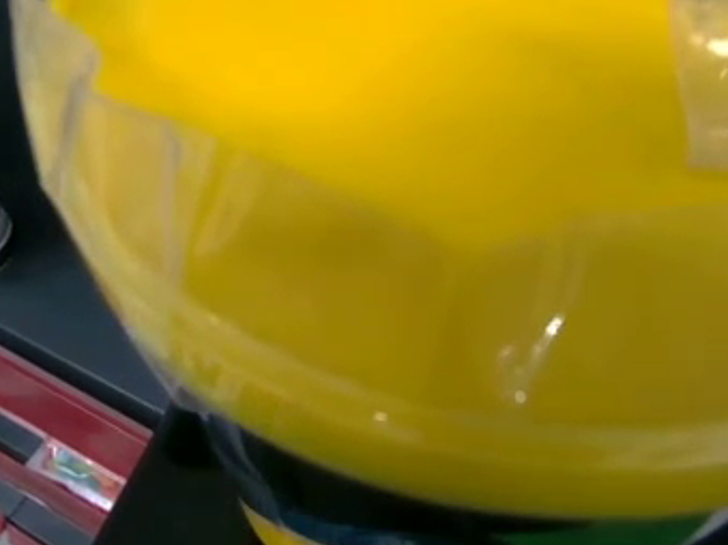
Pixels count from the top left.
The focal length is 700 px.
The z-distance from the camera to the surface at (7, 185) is 42.1 centimeters.
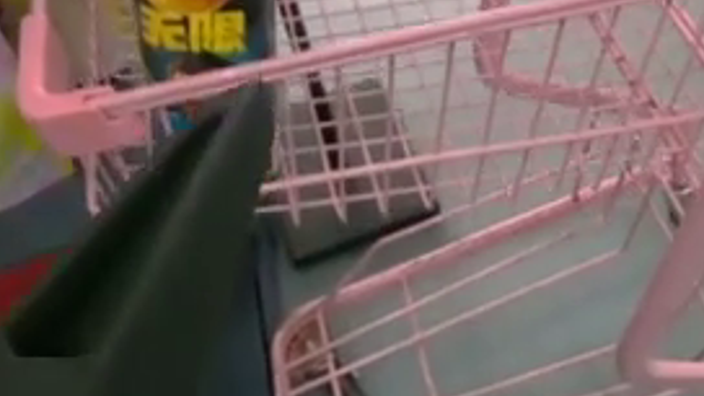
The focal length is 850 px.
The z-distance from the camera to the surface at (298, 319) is 111.1 centimeters.
